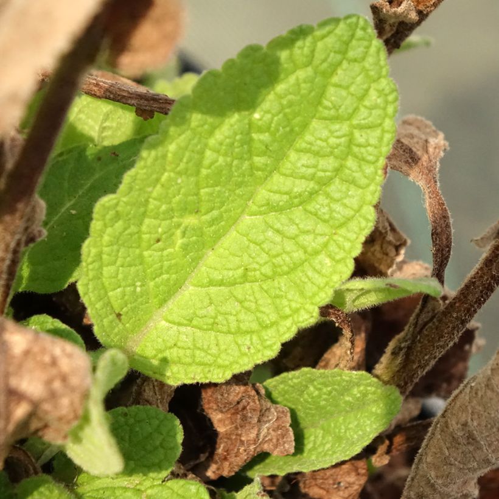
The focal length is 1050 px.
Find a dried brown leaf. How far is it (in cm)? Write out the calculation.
Position in the image: (424, 172)
Edge pixels: (409, 116), (442, 284)
Span in the image = √((442 - 409)² + (284 - 116)²) = 171 px
True span ≈ 2.2 cm
Distance = focal length · true span / span in the image = 1050 · 2.2 / 171 = 13.5 cm
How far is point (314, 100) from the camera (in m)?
0.106
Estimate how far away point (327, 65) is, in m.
0.105
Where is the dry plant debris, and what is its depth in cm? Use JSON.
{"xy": [244, 426], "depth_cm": 12.2}
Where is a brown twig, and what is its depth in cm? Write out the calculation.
Position in the image: (125, 93)
Edge pixels: (42, 73), (172, 105)
Span in the image = √((172 - 42)² + (105 - 73)²) = 134 px
True span ≈ 1.6 cm
Distance = focal length · true span / span in the image = 1050 · 1.6 / 134 = 12.5 cm
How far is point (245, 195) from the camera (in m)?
0.109
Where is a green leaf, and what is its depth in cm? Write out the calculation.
Position in the image: (246, 204)
Edge pixels: (133, 366), (370, 28)
Span in the image = √((370 - 133)² + (366 - 28)²) = 413 px
True span ≈ 4.3 cm
Distance = focal length · true span / span in the image = 1050 · 4.3 / 413 = 10.9 cm
